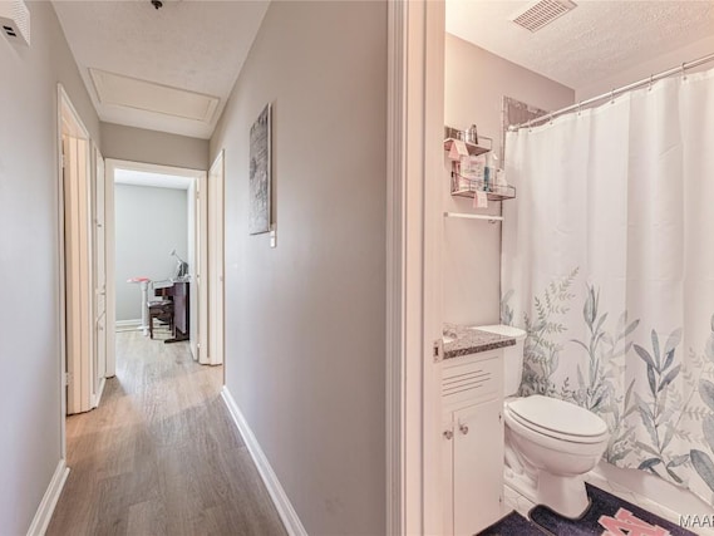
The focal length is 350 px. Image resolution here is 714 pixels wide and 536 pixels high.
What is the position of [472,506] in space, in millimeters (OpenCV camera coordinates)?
(468, 969, 1436)

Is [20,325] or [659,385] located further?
[659,385]

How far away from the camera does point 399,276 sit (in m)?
0.85

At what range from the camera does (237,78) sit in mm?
2550

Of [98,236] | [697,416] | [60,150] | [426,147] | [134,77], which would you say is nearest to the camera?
[426,147]

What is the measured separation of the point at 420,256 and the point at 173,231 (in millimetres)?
6324

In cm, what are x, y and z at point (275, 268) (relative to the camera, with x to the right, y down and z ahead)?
(-40, 0, 174)

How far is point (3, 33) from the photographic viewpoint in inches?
47.7

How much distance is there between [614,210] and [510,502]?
1.56 metres

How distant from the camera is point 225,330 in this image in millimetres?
3002

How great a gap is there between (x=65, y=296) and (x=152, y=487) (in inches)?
61.1

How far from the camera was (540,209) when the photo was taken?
2.11 metres

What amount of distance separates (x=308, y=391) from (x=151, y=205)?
230 inches

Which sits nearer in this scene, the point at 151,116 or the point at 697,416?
the point at 697,416

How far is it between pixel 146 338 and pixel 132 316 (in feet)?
3.89

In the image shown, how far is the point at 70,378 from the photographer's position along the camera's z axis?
258cm

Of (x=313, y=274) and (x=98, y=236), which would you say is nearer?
(x=313, y=274)

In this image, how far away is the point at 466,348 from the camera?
1.34 m

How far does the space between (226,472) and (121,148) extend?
10.1 ft

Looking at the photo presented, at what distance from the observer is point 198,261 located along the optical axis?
12.7 feet

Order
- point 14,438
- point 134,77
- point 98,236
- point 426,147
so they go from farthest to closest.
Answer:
point 98,236 → point 134,77 → point 14,438 → point 426,147

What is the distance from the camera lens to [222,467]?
6.58 feet

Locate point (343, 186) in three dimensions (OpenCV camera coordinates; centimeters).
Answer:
(-4, -26, 112)
